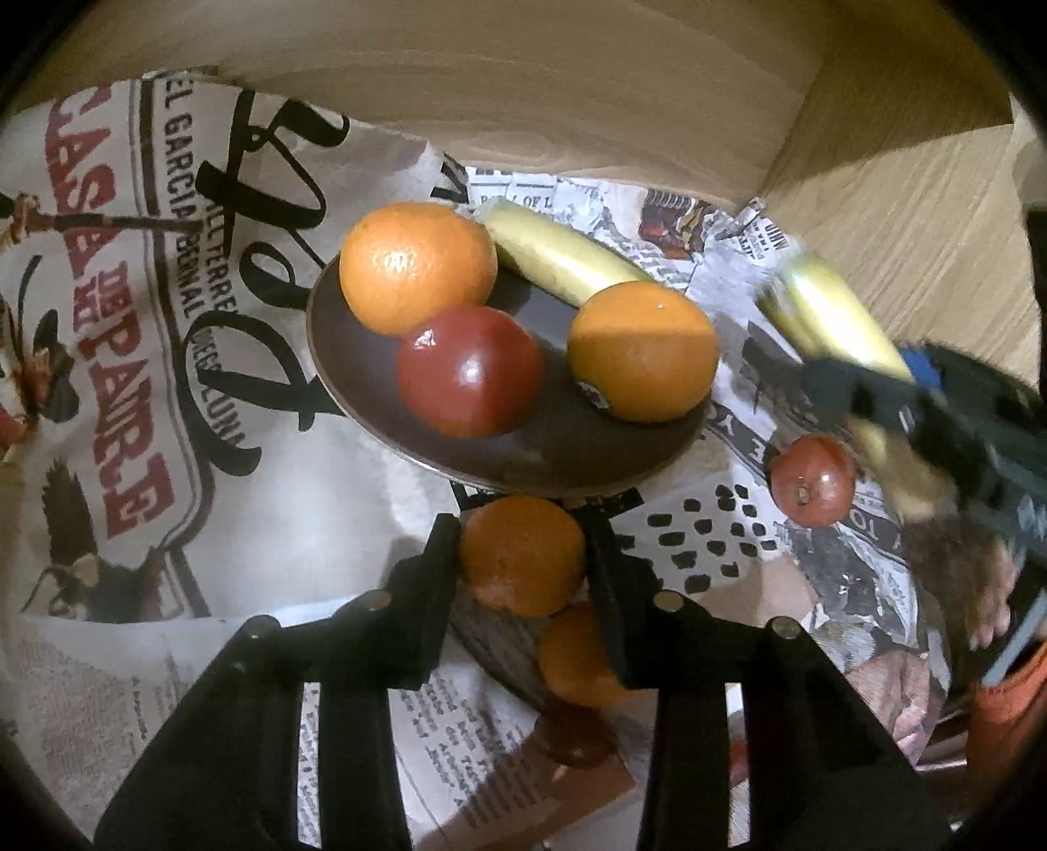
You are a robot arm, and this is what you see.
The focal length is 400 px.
Operator: Across the image, toward the red tomato @ (812,482), which way does the dark plate @ (576,452) need to go? Left or right?
Robot: Right
Operator: Vertical direction only, in the image: which way is the small dark red fruit @ (573,737) from the red apple, up or down?
Robot: Down
Operator: Which way, closer to the camera or farther from it, must the red tomato @ (812,482) be carried to arrive at the small orange @ (521,554)?
Robot: Closer
Operator: In the displayed image, does the small orange @ (521,554) lie down or up relative to the small dark red fruit @ (573,737)?
Robot: Up
Operator: To bring the red tomato @ (812,482) to the small dark red fruit @ (573,737), is the motion to the right or to the left in the image?
Robot: Left
Operator: Would carrying the small dark red fruit @ (573,737) to the dark plate @ (576,452) move it farther from the camera or closer to the camera?
Robot: Farther
Operator: Is the red apple too wide to be grasped by fingers that can open only to 1.4 inches?
Robot: Yep
